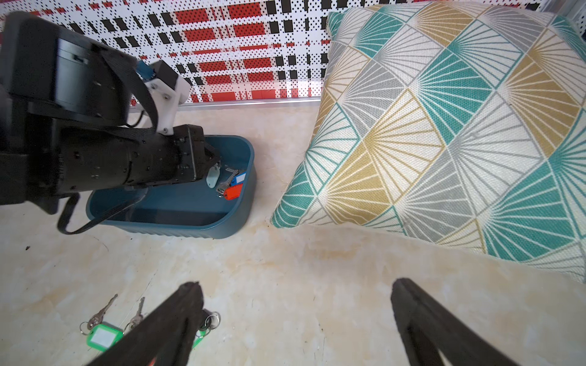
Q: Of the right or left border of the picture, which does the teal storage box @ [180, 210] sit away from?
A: right
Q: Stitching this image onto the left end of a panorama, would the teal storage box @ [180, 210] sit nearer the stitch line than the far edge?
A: no
